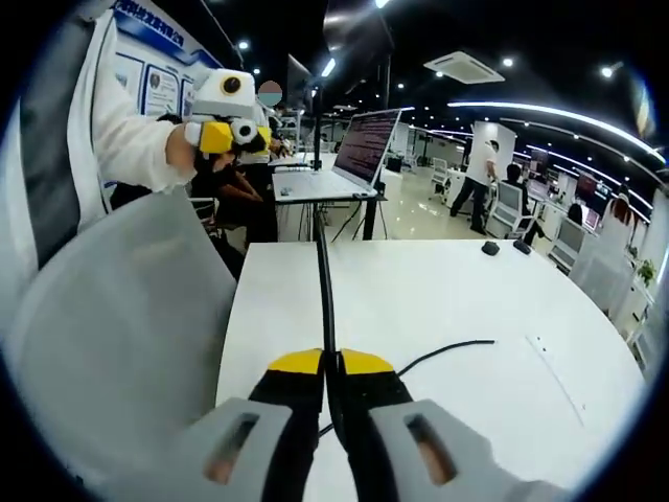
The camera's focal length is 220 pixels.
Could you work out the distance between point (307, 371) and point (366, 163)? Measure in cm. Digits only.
59.2
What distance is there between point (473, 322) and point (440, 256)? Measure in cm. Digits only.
26.9
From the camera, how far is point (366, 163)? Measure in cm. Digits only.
58.3
